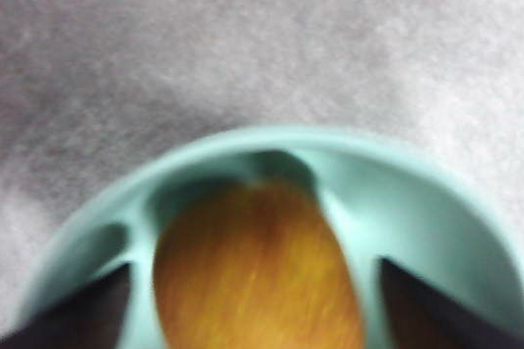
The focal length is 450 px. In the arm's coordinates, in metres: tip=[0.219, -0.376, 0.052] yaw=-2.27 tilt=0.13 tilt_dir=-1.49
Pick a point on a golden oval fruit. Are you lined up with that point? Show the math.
Golden oval fruit: at (259, 292)
Going straight down, the gripper lands at: (261, 270)
Offset right in the image: about -0.002 m
Offset up in the image: about 0.006 m, after correcting for the viewing angle (in raw pixels, the point is below the landing spot)
Image right, in the arm's axes = (cos(yaw), sin(yaw)) = (cos(-2.27), sin(-2.27)) = (-0.644, -0.765)
Image up, in the arm's axes = (-sin(yaw), cos(yaw)) = (0.765, -0.644)
Move = offset right * image right + offset up * image up = -0.002 * (-0.644, -0.765) + 0.006 * (0.765, -0.644) = (0.006, -0.002) m
Target = tip + move = (0.219, -0.376) + (0.006, -0.002) = (0.225, -0.378) m
Distance to move = sqrt(0.006^2 + (-0.002)^2) = 0.006 m
Lined up (within 0.02 m)? 0.006 < 0.02, so yes
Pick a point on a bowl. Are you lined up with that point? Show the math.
Bowl: at (329, 137)
Going straight down, the gripper lands at: (261, 270)
Offset right in the image: about 0.025 m
Offset up in the image: about 0.030 m
Image right, in the arm's axes = (cos(yaw), sin(yaw)) = (cos(-2.27), sin(-2.27)) = (-0.644, -0.765)
Image up, in the arm's axes = (-sin(yaw), cos(yaw)) = (0.765, -0.644)
Move = offset right * image right + offset up * image up = 0.025 * (-0.644, -0.765) + 0.030 * (0.765, -0.644) = (0.007, -0.038) m
Target = tip + move = (0.219, -0.376) + (0.007, -0.038) = (0.226, -0.414) m
Distance to move = sqrt(0.007^2 + (-0.038)^2) = 0.039 m
Lined up (within 0.02 m)? 0.039 >= 0.02, so no
